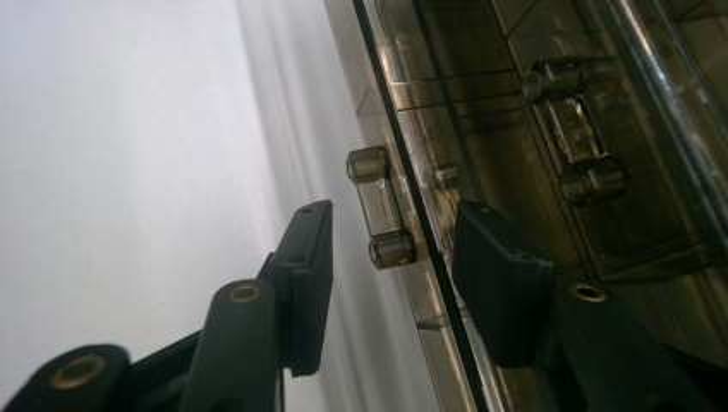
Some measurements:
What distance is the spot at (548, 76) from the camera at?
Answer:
About 8.4 centimetres.
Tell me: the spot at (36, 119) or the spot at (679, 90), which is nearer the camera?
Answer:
The spot at (679, 90).
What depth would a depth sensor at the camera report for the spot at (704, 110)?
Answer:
About 6.9 centimetres.
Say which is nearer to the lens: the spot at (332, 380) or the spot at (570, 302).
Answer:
The spot at (570, 302).
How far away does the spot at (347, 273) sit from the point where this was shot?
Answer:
About 15.2 centimetres.
